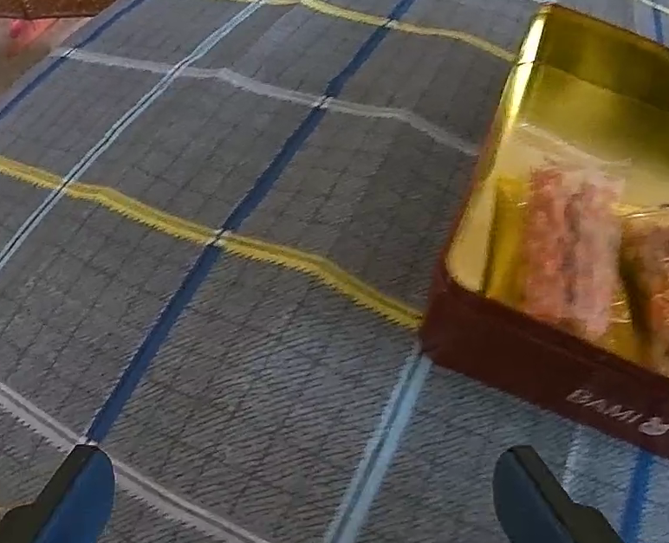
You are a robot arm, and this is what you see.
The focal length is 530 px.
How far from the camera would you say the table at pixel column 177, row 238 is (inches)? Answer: 9.4 in
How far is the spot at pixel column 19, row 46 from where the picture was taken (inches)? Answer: 62.2 in
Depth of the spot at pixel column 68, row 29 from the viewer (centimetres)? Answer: 159.0 cm
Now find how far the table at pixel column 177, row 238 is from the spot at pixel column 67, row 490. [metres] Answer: 0.168 m
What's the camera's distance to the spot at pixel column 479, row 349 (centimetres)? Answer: 18.2 cm
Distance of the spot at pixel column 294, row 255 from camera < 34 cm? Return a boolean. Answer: true
